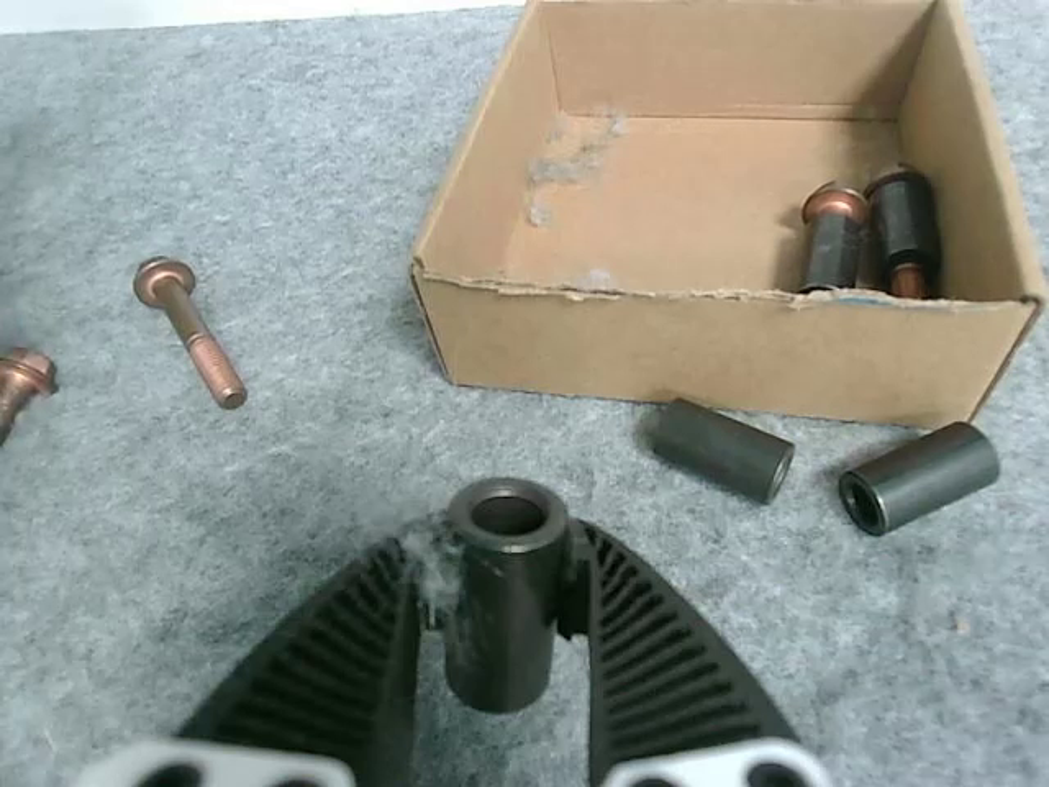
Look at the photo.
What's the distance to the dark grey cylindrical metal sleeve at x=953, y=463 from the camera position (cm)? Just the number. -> 18.3
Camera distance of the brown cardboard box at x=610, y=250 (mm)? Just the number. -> 266
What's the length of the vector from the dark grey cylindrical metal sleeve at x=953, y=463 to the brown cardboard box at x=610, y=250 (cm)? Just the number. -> 13.2
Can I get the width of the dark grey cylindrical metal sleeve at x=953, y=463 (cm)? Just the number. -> 1.7
